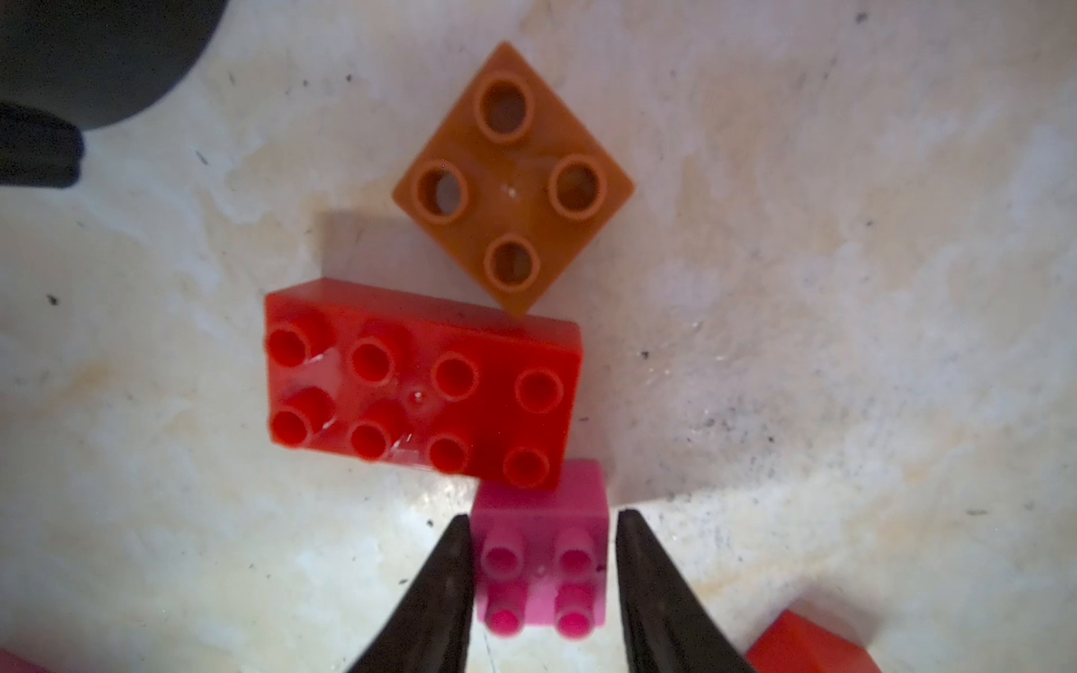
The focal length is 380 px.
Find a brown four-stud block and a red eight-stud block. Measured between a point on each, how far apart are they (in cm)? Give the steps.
Brown four-stud block: pixel (512, 174), depth ≈ 6.5 cm
Red eight-stud block: pixel (419, 385), depth ≈ 7.7 cm
Difference in the image plane ≈ 4.1 cm
Depth difference = 7.7 - 6.5 = 1.2 cm
Straight-line distance = √(difference in the image plane² + depth difference²) = √(4.1² + 1.2²) = 4.3 cm
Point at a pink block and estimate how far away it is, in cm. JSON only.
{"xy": [542, 559], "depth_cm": 8.5}
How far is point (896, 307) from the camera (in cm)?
9.0
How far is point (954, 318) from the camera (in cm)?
9.1
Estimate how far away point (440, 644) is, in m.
0.075
